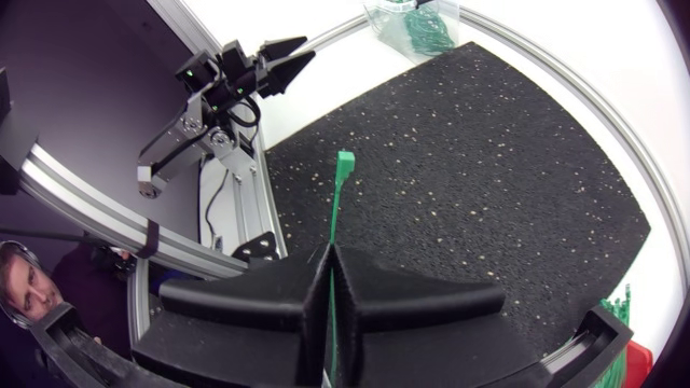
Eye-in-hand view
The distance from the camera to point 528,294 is 21.9 centimetres.
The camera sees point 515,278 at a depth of 23.8 centimetres.
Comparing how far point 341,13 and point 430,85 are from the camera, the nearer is point 430,85.
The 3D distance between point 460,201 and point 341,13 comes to 72.8 centimetres.
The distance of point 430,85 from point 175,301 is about 52.6 centimetres.
